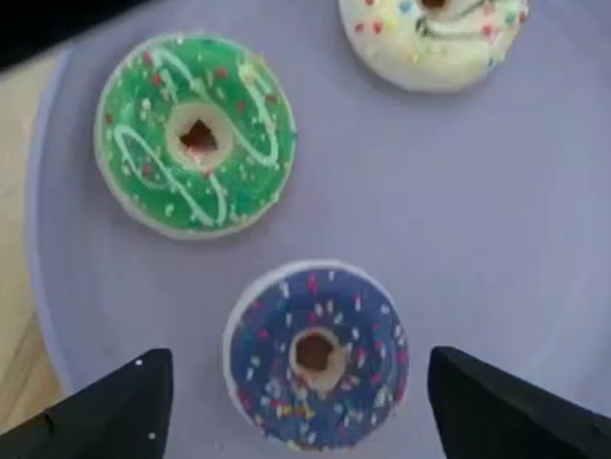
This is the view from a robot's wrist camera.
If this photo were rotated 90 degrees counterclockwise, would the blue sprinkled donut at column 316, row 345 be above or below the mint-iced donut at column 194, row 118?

above

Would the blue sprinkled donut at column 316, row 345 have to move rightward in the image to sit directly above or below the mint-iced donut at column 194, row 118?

no

